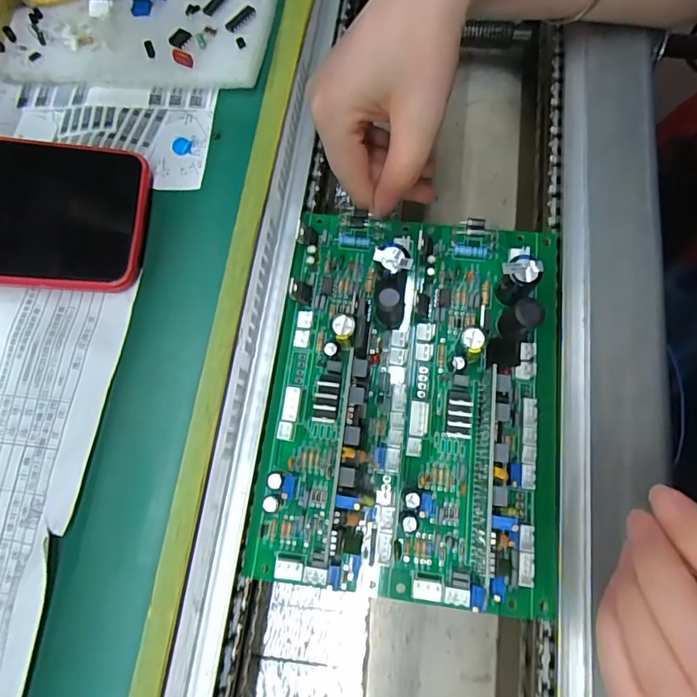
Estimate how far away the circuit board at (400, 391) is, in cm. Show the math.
Opposite edges: (400, 222), (400, 601)
Real size ~ 17.4 cm
Size in pixels = 601 - 222 = 379 px
Focal length ~ 510 px
Depth = focal length * real size / size in pixels = 510 * 17.4 / 379 = 23.4 cm
